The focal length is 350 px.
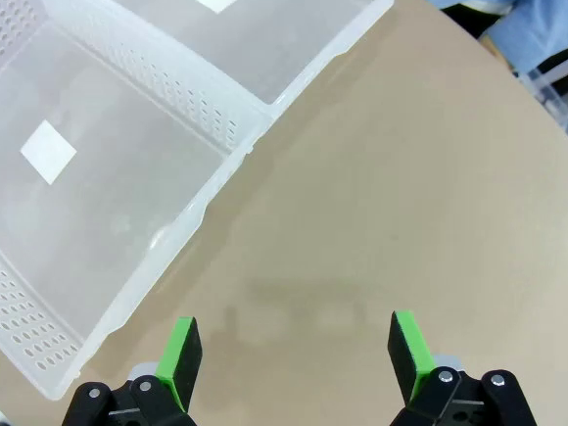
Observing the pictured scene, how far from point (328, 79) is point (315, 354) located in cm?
22.5

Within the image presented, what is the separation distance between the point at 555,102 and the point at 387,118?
1732 millimetres

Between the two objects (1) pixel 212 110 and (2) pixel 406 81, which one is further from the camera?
(2) pixel 406 81

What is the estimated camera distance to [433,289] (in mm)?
274

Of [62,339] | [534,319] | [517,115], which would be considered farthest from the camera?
[517,115]

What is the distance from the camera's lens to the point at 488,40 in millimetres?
399

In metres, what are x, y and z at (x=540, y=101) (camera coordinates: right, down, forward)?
(1.299, -0.578, 1.416)

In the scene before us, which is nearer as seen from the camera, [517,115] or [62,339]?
[62,339]

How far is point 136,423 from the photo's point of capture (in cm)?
8.7

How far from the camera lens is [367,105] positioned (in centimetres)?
29.3

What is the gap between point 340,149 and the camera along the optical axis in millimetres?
282

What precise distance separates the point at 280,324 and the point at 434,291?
0.131m

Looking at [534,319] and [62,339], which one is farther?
[534,319]

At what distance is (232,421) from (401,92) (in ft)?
1.022

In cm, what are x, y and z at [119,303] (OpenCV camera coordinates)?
(-8.7, 4.7, 17.2)

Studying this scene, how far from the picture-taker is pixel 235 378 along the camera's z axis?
0.243m

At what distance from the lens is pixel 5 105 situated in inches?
9.71

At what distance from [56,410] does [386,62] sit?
42.3 cm

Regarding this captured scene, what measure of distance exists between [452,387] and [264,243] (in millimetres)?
190

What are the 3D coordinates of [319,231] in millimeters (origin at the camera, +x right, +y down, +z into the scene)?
(27, 14, 269)

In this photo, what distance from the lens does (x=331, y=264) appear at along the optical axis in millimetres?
266

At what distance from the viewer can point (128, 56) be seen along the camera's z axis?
237 mm

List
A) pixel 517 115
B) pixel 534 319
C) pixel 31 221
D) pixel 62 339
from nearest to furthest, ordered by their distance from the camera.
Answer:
pixel 62 339 < pixel 31 221 < pixel 534 319 < pixel 517 115
